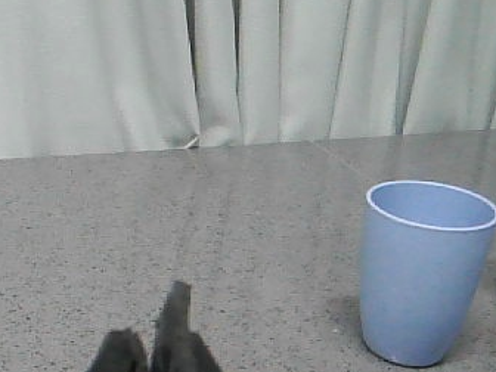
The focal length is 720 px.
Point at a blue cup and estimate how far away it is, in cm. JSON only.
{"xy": [427, 229], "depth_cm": 41.8}
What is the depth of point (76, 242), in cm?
62.5
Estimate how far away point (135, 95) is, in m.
0.834
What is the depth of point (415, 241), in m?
0.425
